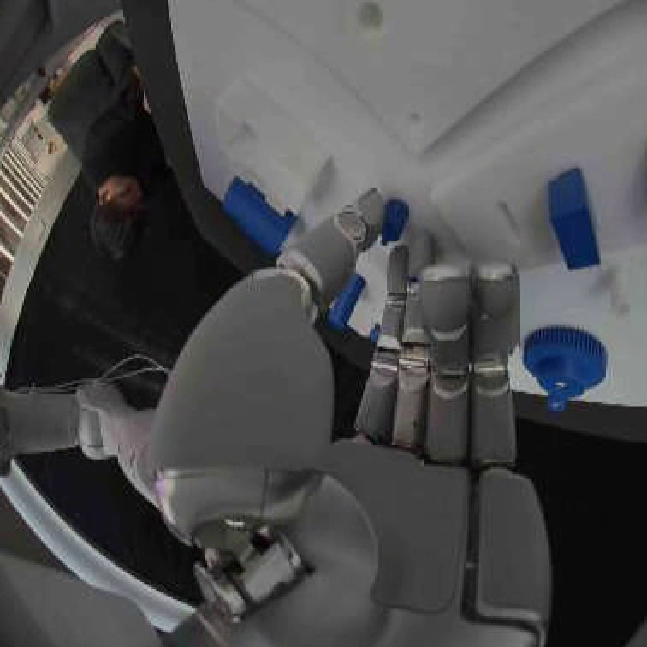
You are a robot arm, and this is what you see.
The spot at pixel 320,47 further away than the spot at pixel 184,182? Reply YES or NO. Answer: NO
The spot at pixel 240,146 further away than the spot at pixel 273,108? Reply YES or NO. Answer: YES
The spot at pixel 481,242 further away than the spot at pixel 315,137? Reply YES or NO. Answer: NO
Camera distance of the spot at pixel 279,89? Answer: 3.8 in or so.
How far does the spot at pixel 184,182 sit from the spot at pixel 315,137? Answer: 12.9 in
